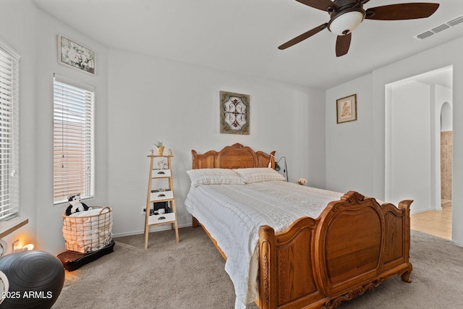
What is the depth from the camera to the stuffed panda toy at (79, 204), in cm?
232.0
